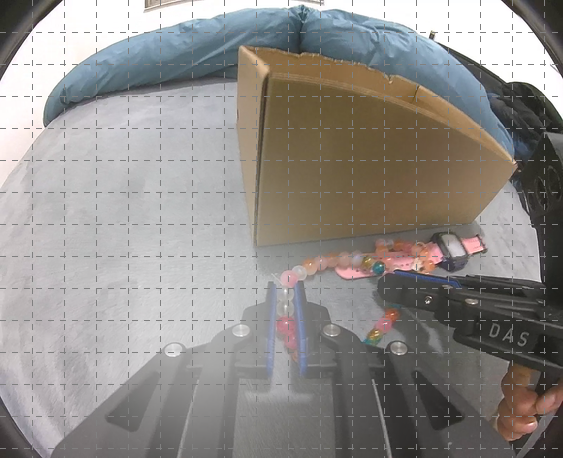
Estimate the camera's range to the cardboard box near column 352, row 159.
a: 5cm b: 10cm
b

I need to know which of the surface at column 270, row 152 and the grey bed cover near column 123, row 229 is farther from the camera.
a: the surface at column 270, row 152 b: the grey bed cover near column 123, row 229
b

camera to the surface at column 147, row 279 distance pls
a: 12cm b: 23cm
a

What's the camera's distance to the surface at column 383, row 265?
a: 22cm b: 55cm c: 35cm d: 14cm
d

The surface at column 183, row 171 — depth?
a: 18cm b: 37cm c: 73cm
a

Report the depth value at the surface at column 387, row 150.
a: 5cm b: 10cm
b

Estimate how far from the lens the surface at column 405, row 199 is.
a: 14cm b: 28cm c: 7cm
a

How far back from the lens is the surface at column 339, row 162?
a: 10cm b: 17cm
a

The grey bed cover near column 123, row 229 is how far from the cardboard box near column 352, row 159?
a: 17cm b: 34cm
a

